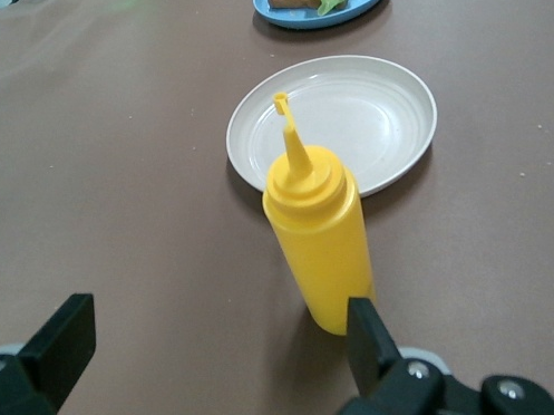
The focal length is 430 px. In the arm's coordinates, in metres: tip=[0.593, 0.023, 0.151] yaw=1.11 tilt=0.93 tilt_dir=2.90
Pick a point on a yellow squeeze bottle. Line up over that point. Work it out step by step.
Yellow squeeze bottle: pixel (311, 196)
Going straight down, the gripper lands at: (303, 409)
Error right in the picture ≈ 0.037 m
Error up in the picture ≈ 0.051 m
Picture right, in the arm's axes = (cos(yaw), sin(yaw)) = (cos(1.11), sin(1.11)) = (0.445, 0.896)
Picture up, in the arm's axes = (-sin(yaw), cos(yaw)) = (-0.896, 0.445)
Move = error right × picture right + error up × picture up = 0.037 × (0.445, 0.896) + 0.051 × (-0.896, 0.445) = (-0.029, 0.056) m
Goal = tip + move = (0.593, 0.023) + (-0.029, 0.056) = (0.564, 0.079) m
Distance to move = √((-0.029)² + 0.056²) = 0.063 m
Lined up already (within 0.02 m)? 0.063 ≥ 0.02, so no
